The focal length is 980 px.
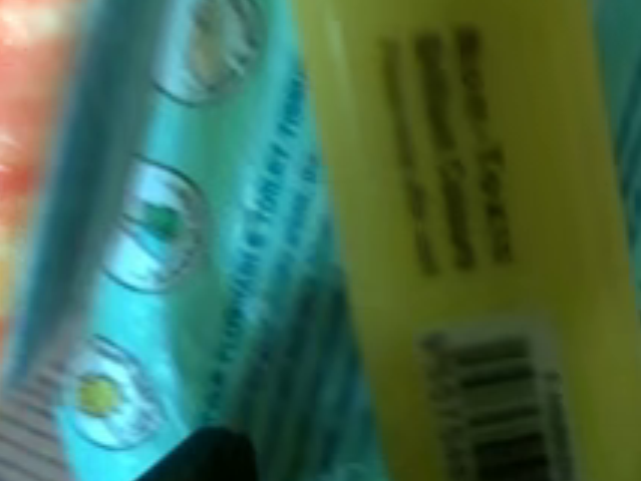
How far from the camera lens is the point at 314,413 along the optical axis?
0.102 metres

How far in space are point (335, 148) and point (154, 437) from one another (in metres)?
0.043

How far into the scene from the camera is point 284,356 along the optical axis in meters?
0.101

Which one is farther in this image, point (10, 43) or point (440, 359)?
point (10, 43)

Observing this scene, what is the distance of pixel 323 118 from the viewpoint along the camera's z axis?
0.077 m

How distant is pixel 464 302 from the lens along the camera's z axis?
77mm

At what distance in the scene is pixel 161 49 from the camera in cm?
9.5

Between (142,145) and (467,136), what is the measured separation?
37 millimetres

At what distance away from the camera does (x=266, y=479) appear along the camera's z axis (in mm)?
105

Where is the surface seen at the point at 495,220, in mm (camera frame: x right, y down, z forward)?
(14, -1, 75)

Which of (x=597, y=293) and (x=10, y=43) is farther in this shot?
(x=10, y=43)

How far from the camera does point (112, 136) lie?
0.341 feet

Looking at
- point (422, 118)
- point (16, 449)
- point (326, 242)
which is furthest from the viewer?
point (16, 449)

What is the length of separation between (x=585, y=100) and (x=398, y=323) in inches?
0.90

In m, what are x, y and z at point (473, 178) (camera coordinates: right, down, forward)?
(0.012, -0.005, 0.074)

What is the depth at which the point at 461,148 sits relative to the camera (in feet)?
0.241

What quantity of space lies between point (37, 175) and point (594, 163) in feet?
0.190

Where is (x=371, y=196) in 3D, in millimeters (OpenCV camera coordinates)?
(4, -3, 76)

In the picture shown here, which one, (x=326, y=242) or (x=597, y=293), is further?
(x=326, y=242)

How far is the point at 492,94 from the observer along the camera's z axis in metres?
0.072

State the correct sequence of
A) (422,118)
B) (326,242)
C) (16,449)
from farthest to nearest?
(16,449), (326,242), (422,118)

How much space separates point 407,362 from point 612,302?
0.017m
